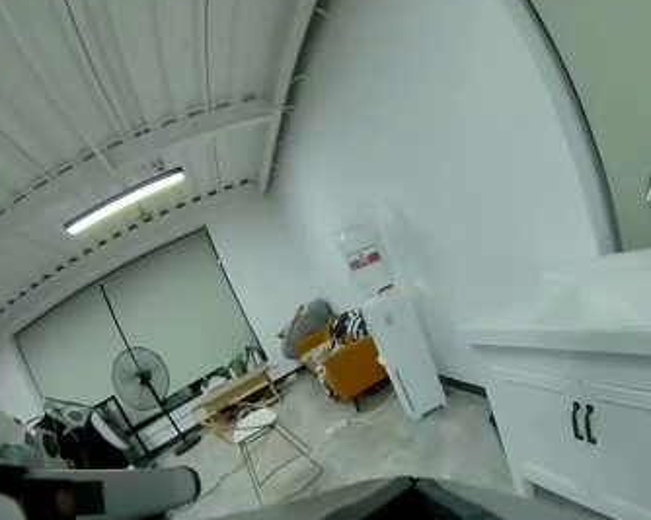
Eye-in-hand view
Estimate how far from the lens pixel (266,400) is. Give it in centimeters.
Approximately 352.0 centimeters.
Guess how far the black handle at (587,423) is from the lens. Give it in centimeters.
The black handle at (587,423) sits about 41.7 centimeters away.
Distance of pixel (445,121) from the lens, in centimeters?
Looks like 121.4 centimeters.
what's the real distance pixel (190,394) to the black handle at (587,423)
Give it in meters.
Looks like 4.588 meters.
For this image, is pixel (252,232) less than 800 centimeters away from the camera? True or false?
True.
